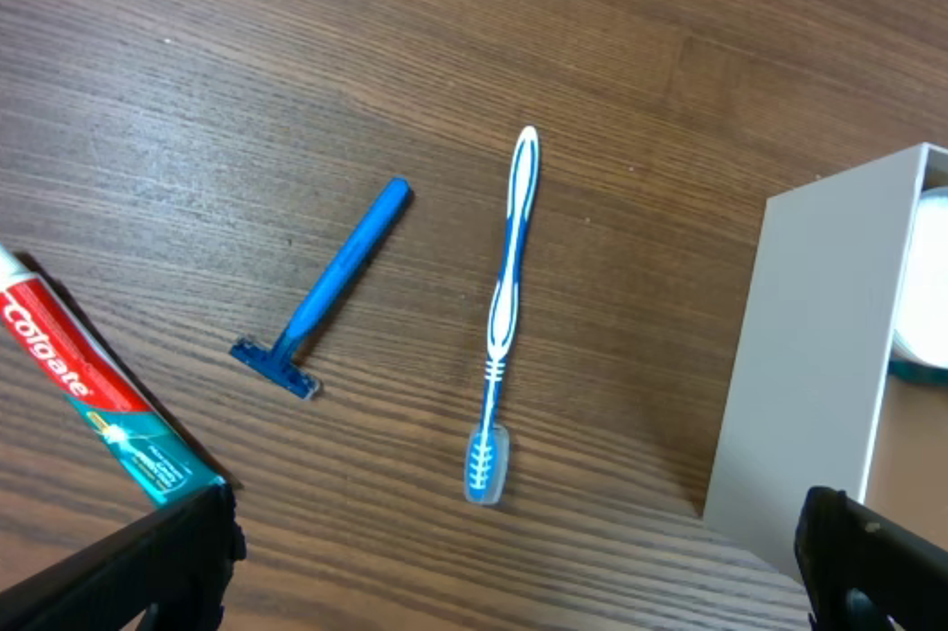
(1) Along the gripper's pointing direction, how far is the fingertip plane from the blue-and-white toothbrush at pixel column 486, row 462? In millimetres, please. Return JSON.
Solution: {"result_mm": 142}
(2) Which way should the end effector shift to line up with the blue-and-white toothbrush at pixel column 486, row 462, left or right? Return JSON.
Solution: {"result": "left"}
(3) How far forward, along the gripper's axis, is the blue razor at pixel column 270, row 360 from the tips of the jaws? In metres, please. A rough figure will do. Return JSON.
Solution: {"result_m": 0.16}
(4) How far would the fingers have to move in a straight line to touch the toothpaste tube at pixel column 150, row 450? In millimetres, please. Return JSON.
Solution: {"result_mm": 226}
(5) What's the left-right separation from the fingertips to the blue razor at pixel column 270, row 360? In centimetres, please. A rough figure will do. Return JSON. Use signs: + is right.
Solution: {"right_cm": -11}
